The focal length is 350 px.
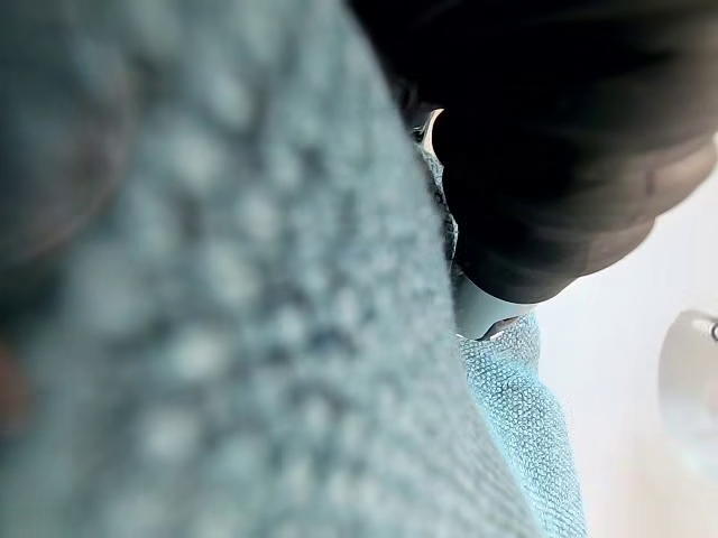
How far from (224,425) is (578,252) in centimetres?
6.6

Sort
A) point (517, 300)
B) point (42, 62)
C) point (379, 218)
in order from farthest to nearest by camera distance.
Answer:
1. point (517, 300)
2. point (379, 218)
3. point (42, 62)

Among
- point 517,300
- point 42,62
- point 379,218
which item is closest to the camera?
point 42,62

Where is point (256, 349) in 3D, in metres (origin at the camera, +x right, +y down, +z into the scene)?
(-0.012, 0.007, 0.038)

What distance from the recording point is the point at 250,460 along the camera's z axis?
35mm

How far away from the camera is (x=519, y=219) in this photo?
0.065 m

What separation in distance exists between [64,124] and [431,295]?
0.168ft

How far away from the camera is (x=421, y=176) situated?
6.9 cm

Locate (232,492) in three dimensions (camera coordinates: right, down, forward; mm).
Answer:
(-13, 19, 33)

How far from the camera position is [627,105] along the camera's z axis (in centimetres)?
4.4

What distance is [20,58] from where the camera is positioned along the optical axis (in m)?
0.032

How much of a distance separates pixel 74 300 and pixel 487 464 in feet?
0.207

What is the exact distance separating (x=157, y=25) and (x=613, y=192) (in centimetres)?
6.1

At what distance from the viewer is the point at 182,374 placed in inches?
1.33

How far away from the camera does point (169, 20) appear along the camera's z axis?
0.033m

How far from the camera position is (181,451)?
0.033 meters

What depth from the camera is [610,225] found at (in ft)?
0.196

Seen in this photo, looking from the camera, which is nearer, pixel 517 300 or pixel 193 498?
pixel 193 498

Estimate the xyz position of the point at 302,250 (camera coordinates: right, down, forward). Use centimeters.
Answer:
(-0.8, -0.5, 4.3)

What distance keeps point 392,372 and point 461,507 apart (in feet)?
0.079

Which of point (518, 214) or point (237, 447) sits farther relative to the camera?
point (518, 214)

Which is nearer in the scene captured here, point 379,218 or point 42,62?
point 42,62
